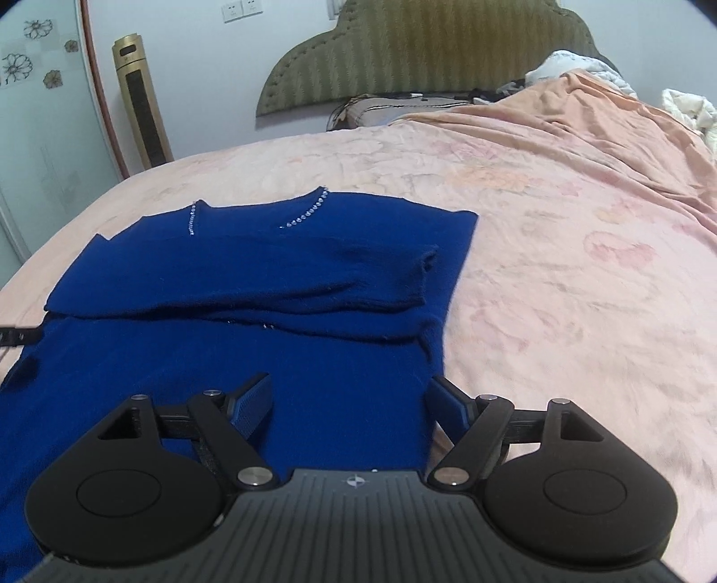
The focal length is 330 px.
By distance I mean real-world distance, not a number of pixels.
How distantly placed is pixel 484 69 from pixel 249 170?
1354 mm

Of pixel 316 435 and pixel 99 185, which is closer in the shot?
pixel 316 435

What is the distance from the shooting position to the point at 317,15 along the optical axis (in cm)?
101.1

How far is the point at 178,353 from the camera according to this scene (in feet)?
0.666

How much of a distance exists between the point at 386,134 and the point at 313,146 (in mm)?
138

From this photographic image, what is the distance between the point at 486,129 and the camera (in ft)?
1.571

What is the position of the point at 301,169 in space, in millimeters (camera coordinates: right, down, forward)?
(-80, -191, 455)

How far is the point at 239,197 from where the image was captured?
408mm

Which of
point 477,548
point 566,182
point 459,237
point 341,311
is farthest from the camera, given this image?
point 566,182

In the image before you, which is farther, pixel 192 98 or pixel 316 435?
pixel 192 98

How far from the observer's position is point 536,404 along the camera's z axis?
149 millimetres

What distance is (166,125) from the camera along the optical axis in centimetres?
119.4

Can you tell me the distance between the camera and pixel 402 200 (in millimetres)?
325

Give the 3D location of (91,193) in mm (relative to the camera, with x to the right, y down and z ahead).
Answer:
(-1139, -461, 1040)

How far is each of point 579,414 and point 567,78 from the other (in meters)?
0.792

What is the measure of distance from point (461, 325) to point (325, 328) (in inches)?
3.31

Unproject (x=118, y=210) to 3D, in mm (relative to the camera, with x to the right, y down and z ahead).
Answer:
(-449, -172, 498)

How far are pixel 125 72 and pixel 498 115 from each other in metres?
1.294

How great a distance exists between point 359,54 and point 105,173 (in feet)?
4.140

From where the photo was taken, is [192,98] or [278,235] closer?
[278,235]

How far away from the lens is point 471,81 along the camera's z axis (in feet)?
4.055

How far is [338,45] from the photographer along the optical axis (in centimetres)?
108.7

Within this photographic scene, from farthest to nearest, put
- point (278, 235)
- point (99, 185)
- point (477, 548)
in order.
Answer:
point (99, 185) > point (278, 235) > point (477, 548)
